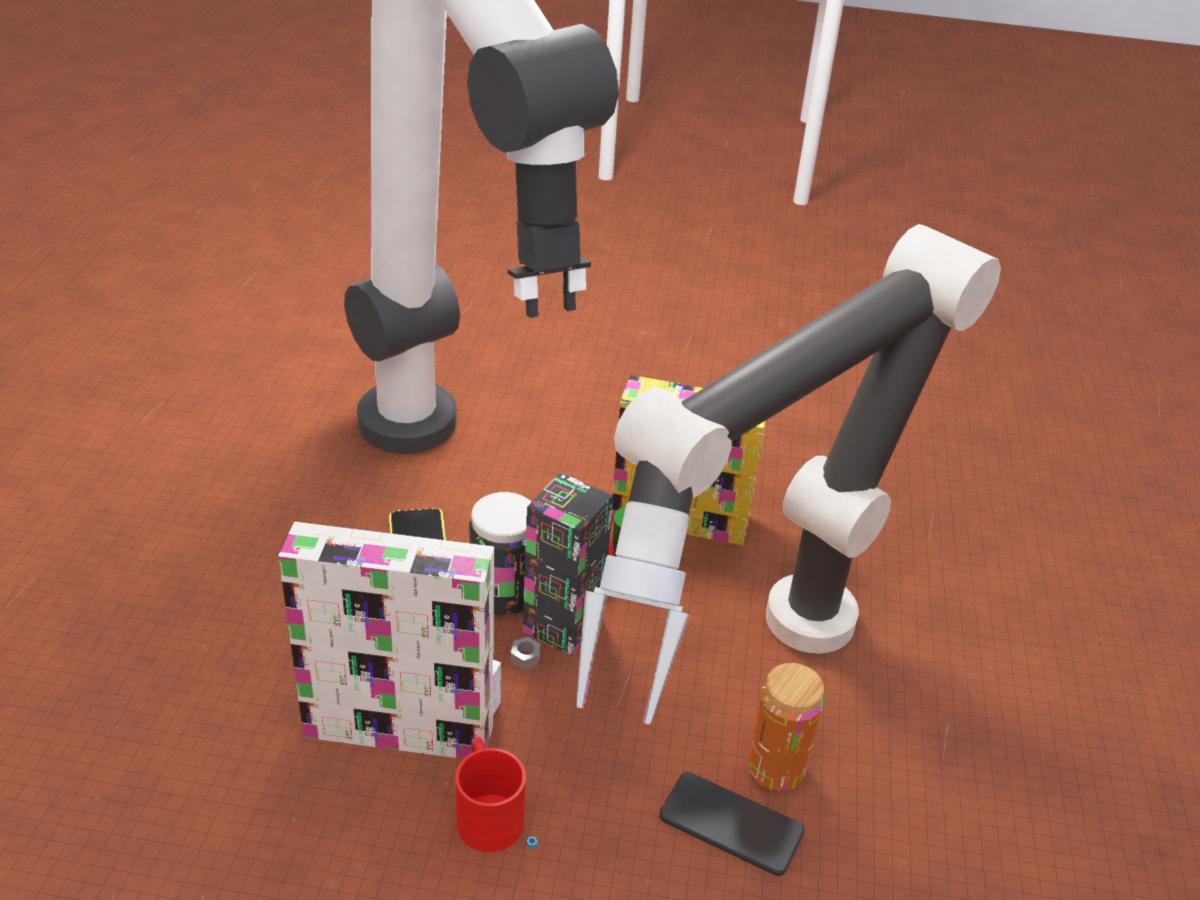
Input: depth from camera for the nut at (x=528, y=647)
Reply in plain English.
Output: Estimated at 1.50 meters.
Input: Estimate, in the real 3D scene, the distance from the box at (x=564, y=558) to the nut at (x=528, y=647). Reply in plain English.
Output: 0.15 meters or so.
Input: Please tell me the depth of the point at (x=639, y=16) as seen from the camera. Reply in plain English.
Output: It's about 2.64 meters away.
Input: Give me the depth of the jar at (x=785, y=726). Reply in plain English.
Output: Depth: 1.30 meters.
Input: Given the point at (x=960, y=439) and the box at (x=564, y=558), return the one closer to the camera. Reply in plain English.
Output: I'd say the box at (x=564, y=558).
